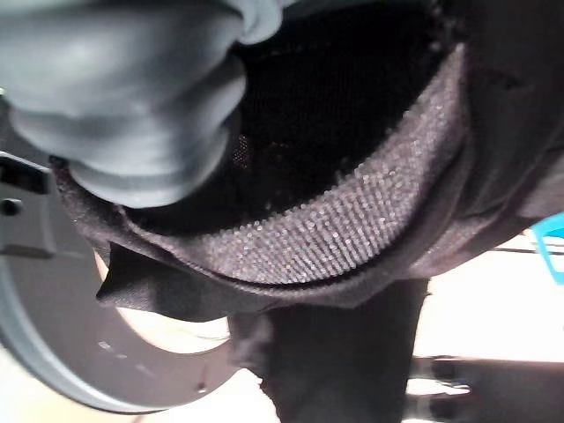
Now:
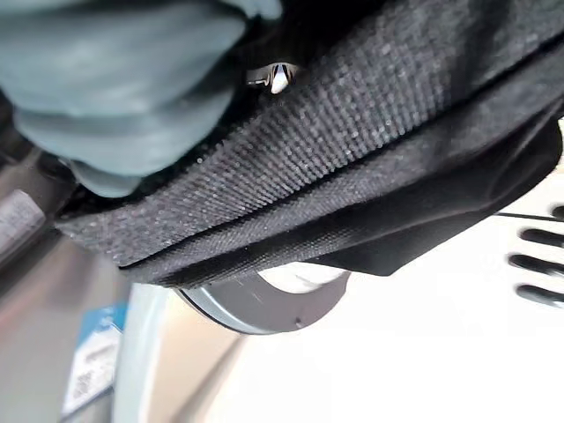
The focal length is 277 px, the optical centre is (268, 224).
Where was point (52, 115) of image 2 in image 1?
on the gripper
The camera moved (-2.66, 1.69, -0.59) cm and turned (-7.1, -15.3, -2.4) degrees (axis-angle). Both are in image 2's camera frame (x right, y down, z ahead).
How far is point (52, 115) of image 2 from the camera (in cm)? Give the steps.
Match in image 1: it moves with the camera, so can't triangulate
Depth ≈ 6.2 cm
